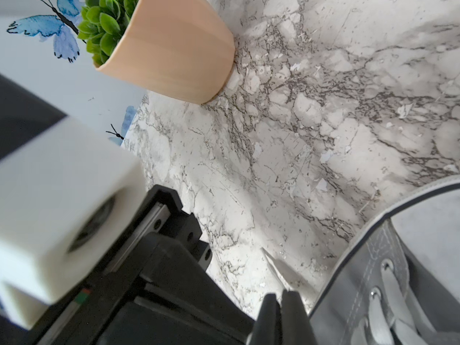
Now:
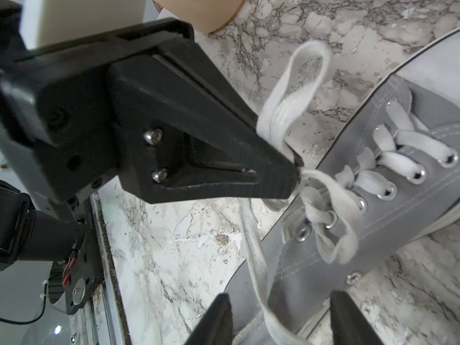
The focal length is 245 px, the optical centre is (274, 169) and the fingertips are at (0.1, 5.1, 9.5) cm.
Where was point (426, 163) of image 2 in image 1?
out of view
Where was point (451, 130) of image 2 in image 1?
[458, 343]
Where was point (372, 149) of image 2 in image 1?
[367, 336]
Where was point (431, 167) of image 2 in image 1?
out of view
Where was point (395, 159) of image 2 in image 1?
out of view
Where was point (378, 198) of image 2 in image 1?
out of view
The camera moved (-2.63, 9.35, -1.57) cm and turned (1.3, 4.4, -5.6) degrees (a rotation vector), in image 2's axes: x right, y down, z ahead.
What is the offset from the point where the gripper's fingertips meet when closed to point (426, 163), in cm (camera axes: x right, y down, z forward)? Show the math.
In image 1: out of view, so can't triangulate
Depth ~ 12.2 cm
Right of the camera = (x - centre x) * depth / focal length = (426 - 274) * 12.2 / 245 = 7.6 cm
Down from the camera = (y - centre y) * depth / focal length = (163 - 169) * 12.2 / 245 = -0.3 cm
From the fingertips = (right, down, depth) - fingertips = (7.6, -0.3, 12.2) - (0.1, 5.1, 9.5) = (7.5, -5.4, 2.7) cm
Would closing now pinch that exact spot? no
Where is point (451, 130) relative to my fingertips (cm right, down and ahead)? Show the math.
In image 1: (458, 343)
Lens distortion: small
Without the rotation = (458, 343) rotated by (-1.3, -4.4, 5.6) degrees = (416, 358)
Disparity in y = 358 - 130 = 228 px
Pixels from centre = 358 - 169 = 189 px
Depth = (focal length * move down - pixels from centre * move ahead) / disparity = (245 * 9.35 - 189 * (-1.57)) / 228 = (2290.75 - (-296.73)) / 228 = 2587.48 / 228 = 11.3 cm
Right of the camera = (x - centre x) * depth / focal length = (451 - 274) * 11.3 / 245 = 8.2 cm
Down from the camera = (y - centre y) * depth / focal length = (130 - 169) * 11.3 / 245 = -1.8 cm
From the fingertips = (right, down, depth) - fingertips = (8.2, -1.8, 11.3) - (0.1, 5.1, 9.5) = (8.1, -6.9, 1.8) cm
Would closing now pinch that exact spot? no
